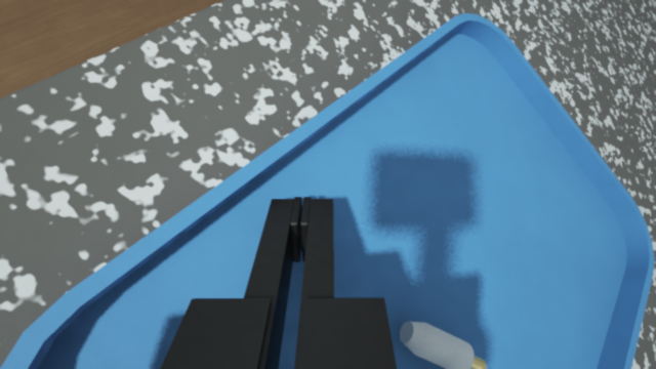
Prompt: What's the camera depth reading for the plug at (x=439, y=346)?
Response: Estimated at 12.5 centimetres.

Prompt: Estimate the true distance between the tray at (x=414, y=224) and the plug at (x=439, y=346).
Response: ~4.9 centimetres

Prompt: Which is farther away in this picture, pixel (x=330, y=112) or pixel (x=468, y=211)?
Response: I'd go with pixel (x=468, y=211).

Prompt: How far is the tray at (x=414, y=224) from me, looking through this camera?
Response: About 15.1 centimetres from the camera.

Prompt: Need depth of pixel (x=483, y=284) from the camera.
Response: Roughly 15.8 centimetres.

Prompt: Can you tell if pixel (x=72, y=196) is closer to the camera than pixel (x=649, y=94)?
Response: yes

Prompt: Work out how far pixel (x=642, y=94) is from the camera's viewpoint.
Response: About 30.8 centimetres.

